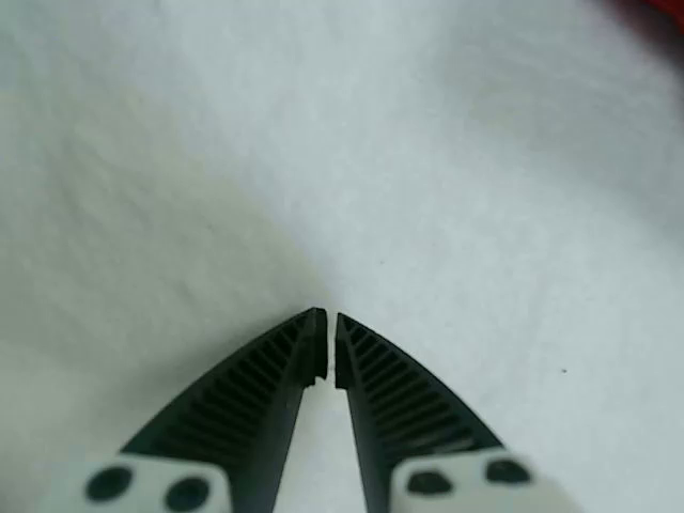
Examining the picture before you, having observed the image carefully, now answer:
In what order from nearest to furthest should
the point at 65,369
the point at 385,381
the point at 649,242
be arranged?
the point at 385,381, the point at 65,369, the point at 649,242

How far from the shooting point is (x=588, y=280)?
141mm

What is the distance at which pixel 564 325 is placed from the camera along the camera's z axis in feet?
0.460

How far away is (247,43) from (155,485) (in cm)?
10.2

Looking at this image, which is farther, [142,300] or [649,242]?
[649,242]

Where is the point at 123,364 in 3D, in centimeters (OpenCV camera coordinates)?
(-5.8, 2.7, 12.2)

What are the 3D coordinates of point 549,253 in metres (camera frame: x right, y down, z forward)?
(0.057, -0.001, 0.138)

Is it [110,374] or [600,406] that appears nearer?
[110,374]

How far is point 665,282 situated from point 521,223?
0.050 m

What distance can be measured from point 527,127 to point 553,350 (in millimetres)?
64

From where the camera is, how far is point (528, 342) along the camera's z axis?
139 mm

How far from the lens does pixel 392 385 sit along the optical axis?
0.098 m

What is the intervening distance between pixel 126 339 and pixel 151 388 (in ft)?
0.046

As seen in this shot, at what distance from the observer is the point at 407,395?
0.095 m

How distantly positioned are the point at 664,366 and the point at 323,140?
122 mm

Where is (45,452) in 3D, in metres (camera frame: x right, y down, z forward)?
(-0.076, 0.049, 0.120)

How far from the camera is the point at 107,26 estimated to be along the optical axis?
11.7 cm

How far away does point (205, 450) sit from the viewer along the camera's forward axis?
8.2 centimetres

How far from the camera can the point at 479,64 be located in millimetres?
132

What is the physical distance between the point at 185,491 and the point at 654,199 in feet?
0.472

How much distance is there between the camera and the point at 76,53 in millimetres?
117

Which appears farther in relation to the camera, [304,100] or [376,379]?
[304,100]

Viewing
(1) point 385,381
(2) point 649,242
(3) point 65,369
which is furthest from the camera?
(2) point 649,242
